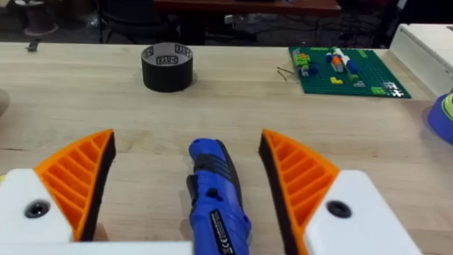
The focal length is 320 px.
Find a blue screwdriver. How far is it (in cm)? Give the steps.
Position in the image: (215, 202)
Edge pixels: (190, 212), (243, 208)
Apparent span = √((243 − 190)² + (212 − 208)²) = 53 px
Physical span ≈ 5.0 cm
Depth = focal length × physical span ÷ apparent span = 320 × 5.0 ÷ 53 = 30.2 cm
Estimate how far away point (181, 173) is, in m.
0.38
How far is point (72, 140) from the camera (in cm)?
42.9
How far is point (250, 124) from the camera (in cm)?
45.5
